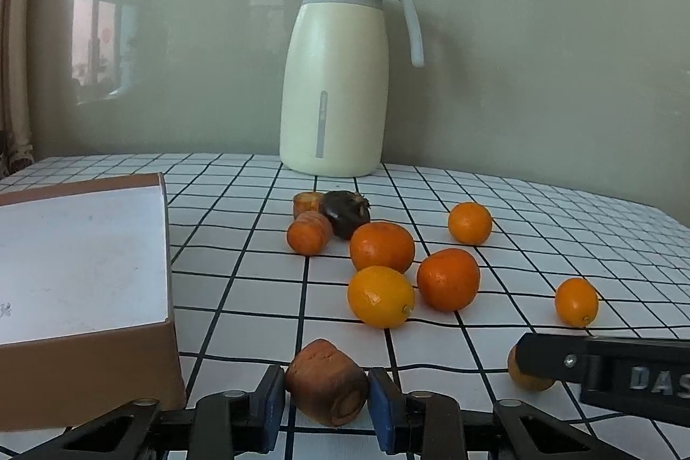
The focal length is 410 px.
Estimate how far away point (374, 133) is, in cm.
47.0
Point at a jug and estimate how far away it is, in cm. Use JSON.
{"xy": [336, 85], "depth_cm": 41.9}
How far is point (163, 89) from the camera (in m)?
0.543
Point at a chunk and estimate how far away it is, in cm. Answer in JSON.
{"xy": [324, 384], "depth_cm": 13.3}
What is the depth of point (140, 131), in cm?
57.2
